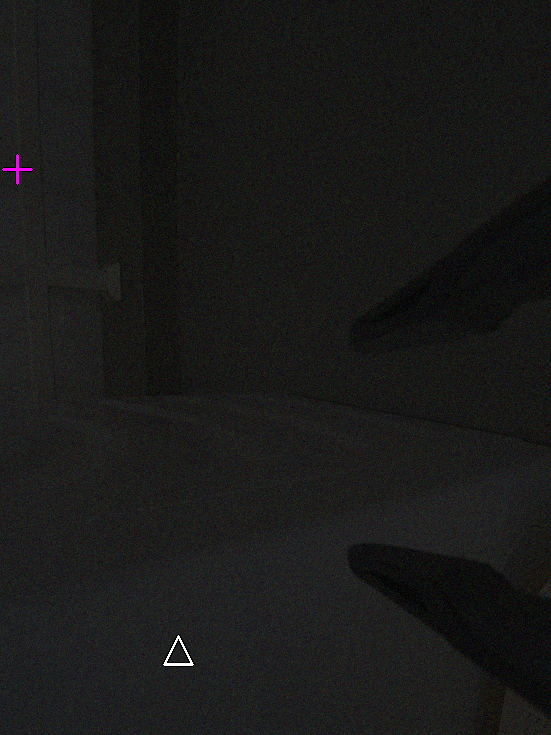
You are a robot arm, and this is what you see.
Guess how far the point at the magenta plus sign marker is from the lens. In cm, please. 84
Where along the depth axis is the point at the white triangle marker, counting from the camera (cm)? 15
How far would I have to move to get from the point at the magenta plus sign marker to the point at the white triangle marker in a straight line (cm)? 89
